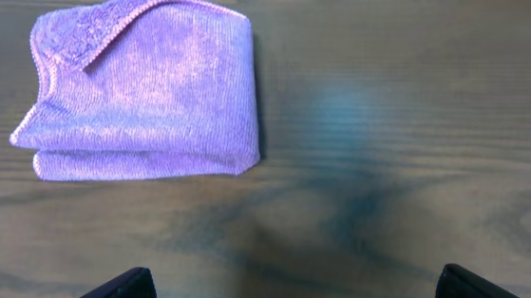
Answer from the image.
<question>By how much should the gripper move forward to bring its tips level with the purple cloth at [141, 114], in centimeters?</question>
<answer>12.2 cm</answer>
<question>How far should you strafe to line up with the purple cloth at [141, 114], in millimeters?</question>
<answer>95 mm to the left</answer>
